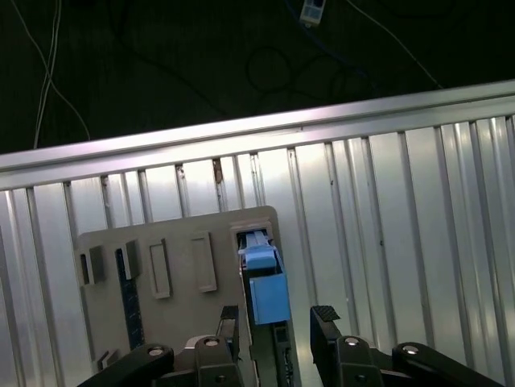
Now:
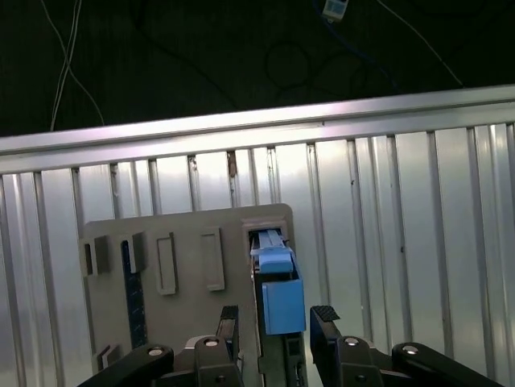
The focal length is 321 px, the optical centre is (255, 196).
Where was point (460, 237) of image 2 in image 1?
[434, 228]
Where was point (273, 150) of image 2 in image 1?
[256, 156]
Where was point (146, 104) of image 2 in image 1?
[130, 114]
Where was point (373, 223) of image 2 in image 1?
[353, 220]
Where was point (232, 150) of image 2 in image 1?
[218, 158]
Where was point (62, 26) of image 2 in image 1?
[41, 39]
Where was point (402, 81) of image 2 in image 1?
[380, 81]
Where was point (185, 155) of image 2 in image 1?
[173, 164]
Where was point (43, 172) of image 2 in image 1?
[36, 187]
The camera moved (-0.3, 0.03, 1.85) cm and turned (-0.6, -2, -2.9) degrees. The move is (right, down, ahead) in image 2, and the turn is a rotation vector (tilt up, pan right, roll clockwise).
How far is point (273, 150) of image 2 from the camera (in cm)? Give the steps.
Match in image 1: (256, 156)
Lens distortion: small
Without the rotation = (256, 156) rotated by (0.6, 2, 2.9) degrees = (269, 153)
Parallax in x = 269 - 273 = -4 px, too small to triangulate
Depth by eye ~ 32.4 cm
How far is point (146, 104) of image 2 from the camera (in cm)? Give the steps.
Match in image 1: (130, 114)
Lens distortion: small
Without the rotation = (130, 114) rotated by (0.6, 2, 2.9) degrees = (147, 106)
Parallax in y = 106 - 104 = 2 px, too small to triangulate
Depth by eye ~ 116.5 cm
